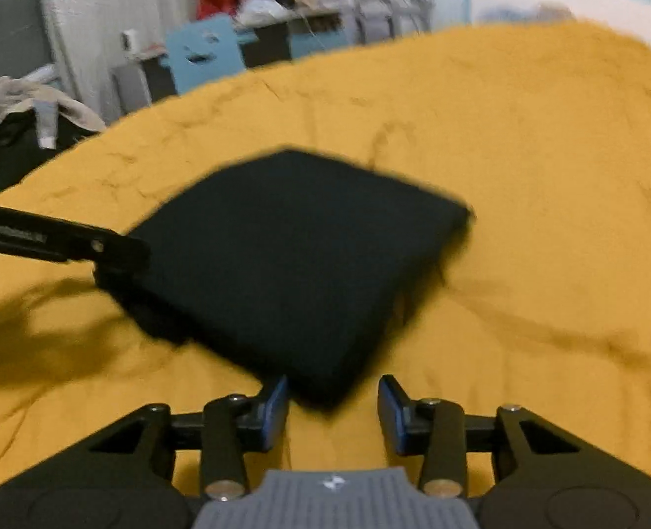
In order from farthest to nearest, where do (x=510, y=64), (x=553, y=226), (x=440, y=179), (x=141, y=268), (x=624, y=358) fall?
(x=510, y=64) → (x=440, y=179) → (x=553, y=226) → (x=141, y=268) → (x=624, y=358)

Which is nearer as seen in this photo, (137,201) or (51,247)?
(51,247)

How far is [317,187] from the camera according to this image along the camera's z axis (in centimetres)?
23.4

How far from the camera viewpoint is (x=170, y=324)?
0.591 feet

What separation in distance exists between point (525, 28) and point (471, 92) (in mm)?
748

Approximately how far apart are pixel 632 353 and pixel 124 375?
0.873 feet

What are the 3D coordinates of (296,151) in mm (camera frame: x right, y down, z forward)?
(-23, -90, 283)

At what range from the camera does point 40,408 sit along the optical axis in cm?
13.7

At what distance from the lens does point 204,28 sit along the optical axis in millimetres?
1438

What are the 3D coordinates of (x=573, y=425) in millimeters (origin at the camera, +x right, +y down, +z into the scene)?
(106, 67, 121)

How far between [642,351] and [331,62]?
703mm

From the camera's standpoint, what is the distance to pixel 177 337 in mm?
179

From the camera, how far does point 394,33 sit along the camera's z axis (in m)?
1.59

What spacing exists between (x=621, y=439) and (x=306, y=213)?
0.663 feet

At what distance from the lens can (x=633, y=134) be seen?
0.42 meters

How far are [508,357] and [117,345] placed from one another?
0.667ft

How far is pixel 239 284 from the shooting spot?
173 mm

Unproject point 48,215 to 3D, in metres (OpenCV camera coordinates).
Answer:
(-0.323, -0.065, 0.341)

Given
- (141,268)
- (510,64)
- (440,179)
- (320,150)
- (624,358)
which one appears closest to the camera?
(624,358)

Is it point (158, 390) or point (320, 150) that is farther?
point (320, 150)

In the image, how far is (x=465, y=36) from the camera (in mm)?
873

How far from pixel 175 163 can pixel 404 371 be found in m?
0.36

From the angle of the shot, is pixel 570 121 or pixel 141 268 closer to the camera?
pixel 141 268
